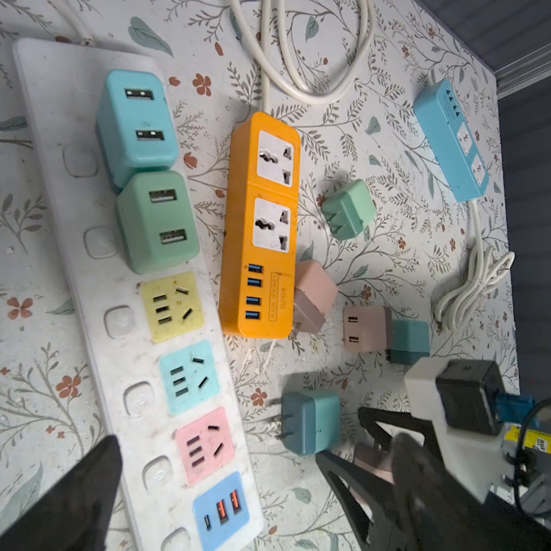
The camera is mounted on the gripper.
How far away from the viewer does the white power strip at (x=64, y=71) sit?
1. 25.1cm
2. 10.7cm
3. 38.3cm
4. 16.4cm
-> 4
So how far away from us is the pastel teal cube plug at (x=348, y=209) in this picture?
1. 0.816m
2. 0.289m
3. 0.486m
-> 2
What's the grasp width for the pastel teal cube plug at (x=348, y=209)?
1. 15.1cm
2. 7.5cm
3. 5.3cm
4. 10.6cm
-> 3
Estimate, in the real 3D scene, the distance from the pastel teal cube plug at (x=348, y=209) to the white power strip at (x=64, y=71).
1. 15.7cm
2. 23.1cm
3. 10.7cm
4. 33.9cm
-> 2
